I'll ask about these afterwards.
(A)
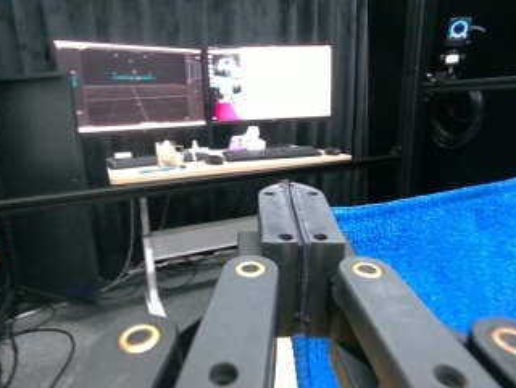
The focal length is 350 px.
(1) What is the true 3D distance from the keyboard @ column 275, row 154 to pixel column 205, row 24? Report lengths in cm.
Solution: 93
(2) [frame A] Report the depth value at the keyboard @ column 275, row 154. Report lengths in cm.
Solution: 153
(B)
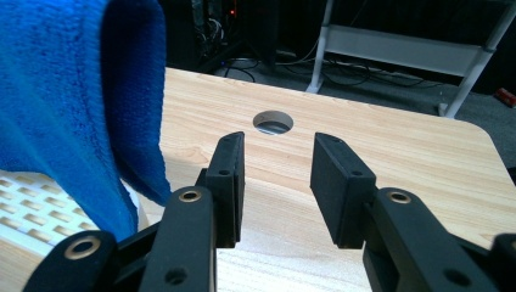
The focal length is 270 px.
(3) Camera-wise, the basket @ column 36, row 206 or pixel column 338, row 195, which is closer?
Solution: pixel column 338, row 195
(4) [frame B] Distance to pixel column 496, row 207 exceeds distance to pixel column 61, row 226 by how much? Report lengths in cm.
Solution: 3
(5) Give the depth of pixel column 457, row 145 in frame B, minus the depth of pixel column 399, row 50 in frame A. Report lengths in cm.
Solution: -110
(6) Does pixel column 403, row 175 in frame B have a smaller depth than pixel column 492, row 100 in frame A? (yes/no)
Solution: Yes.
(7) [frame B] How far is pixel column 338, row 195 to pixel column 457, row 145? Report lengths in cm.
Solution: 30
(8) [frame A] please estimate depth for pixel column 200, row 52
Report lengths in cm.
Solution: 160
